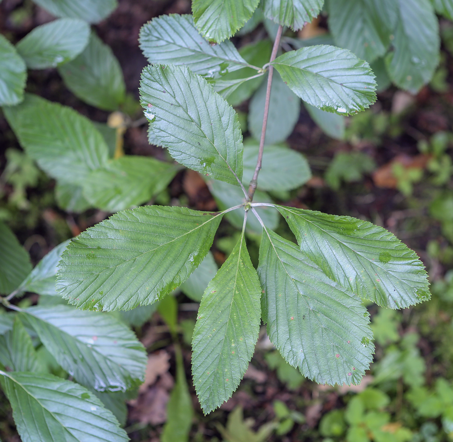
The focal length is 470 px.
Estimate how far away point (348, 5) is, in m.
0.305
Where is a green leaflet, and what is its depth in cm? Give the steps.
Pixel: (226, 329)
Opposite edges: (208, 412), (242, 232)
Span in the image = √((242 − 208)² + (412 − 232)²) = 183 px
Physical span ≈ 8.0 cm
Distance from the camera = focal length × physical span / span in the image = 470 × 8.0 / 183 = 20.5 cm
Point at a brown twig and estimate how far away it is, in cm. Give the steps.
Pixel: (266, 114)
Opposite edges: (251, 200), (281, 25)
Span in the image = √((281 − 251)² + (200 − 25)²) = 178 px
Physical span ≈ 8.6 cm
Distance from the camera = focal length × physical span / span in the image = 470 × 8.6 / 178 = 22.7 cm
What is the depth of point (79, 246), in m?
0.195
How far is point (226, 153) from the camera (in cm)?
21.4
